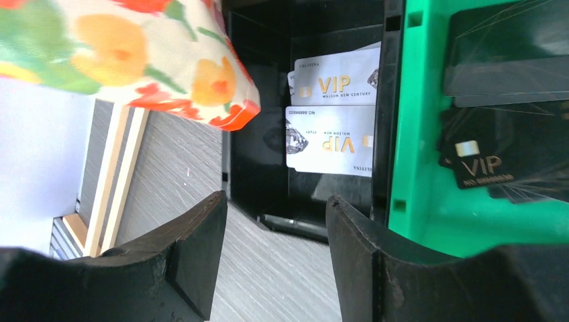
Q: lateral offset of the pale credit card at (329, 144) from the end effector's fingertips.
right: 4 cm
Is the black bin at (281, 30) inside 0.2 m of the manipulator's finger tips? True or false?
true
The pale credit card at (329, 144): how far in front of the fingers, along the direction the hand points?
8 cm
